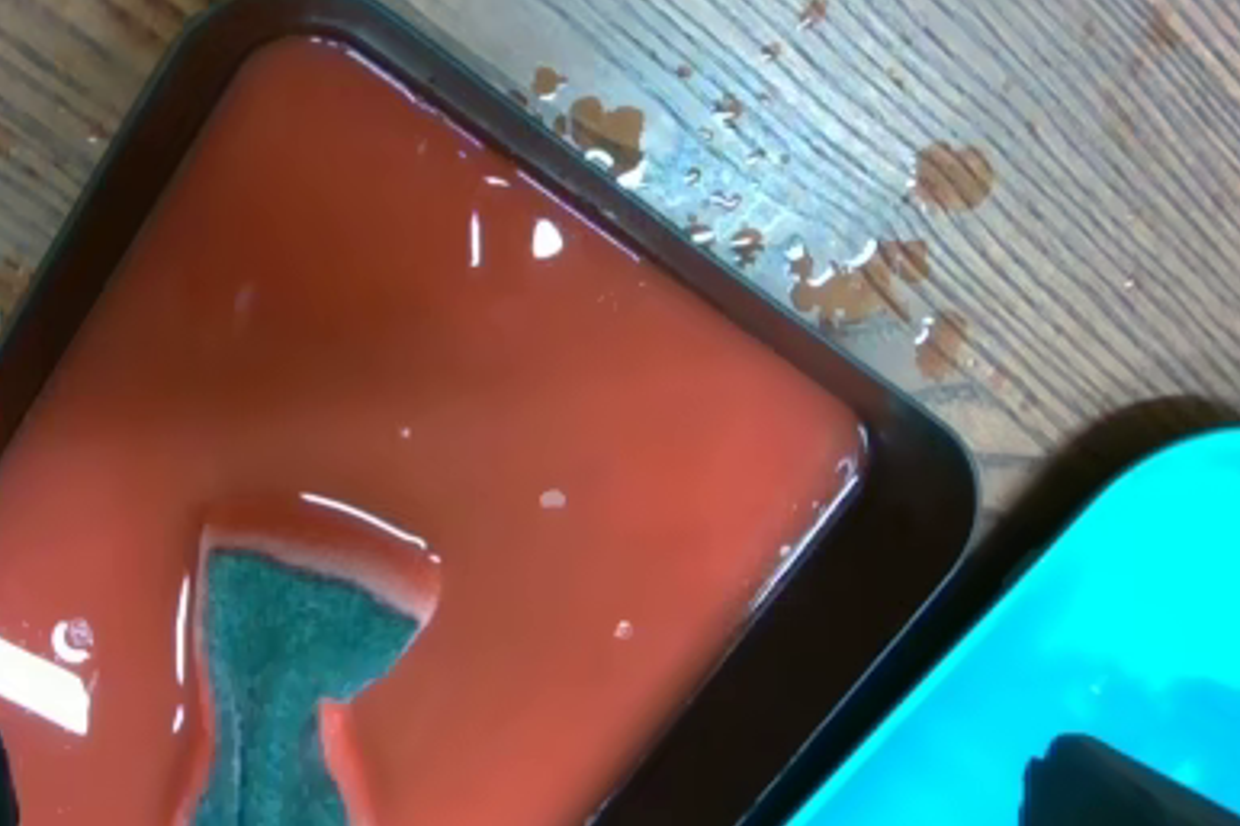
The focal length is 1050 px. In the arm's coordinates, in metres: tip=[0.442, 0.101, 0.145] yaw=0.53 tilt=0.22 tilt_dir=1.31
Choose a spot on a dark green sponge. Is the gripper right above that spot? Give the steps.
Dark green sponge: at (287, 724)
Going straight down, the gripper lands at: (413, 371)
Offset right in the image ≈ -0.031 m
Offset up in the image ≈ -0.075 m
Image right, in the arm's axes = (cos(yaw), sin(yaw)) = (cos(0.53), sin(0.53)) = (0.863, 0.506)
Image up, in the arm's axes = (-sin(yaw), cos(yaw)) = (-0.506, 0.863)
Move = offset right * image right + offset up * image up = -0.031 * (0.863, 0.506) + (-0.075) * (-0.506, 0.863) = (0.011, -0.080) m
New position = tip + move = (0.442, 0.101) + (0.011, -0.080) = (0.453, 0.021) m
Length of the move = sqrt(0.011^2 + (-0.080)^2) = 0.081 m
Lined up (within 0.02 m)? 0.081 >= 0.02, so no
